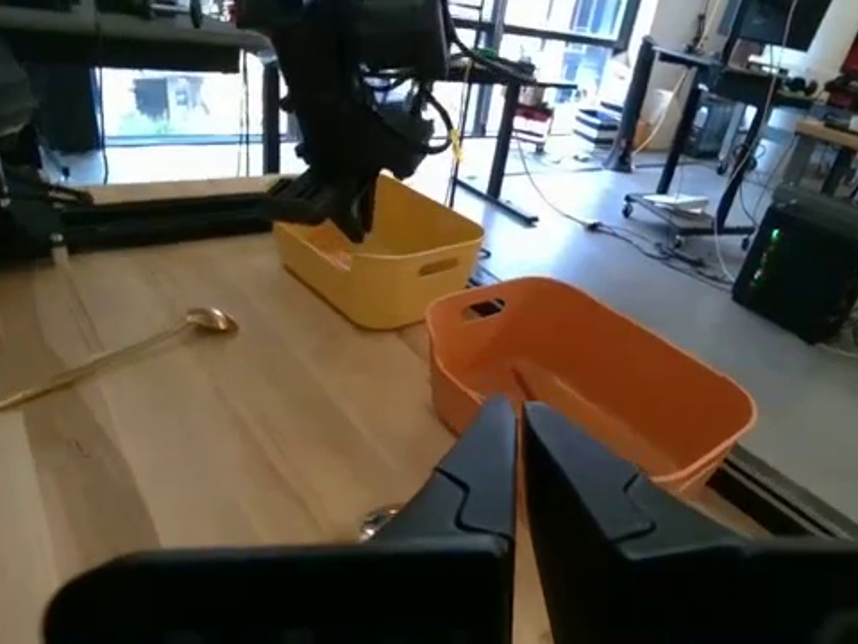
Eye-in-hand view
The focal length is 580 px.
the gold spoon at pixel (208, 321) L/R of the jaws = left
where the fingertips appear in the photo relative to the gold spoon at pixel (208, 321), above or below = below
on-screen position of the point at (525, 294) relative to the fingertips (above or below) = above
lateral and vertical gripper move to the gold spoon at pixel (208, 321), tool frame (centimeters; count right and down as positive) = (-23.1, 11.0)
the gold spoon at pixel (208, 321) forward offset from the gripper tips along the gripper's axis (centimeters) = 34.6
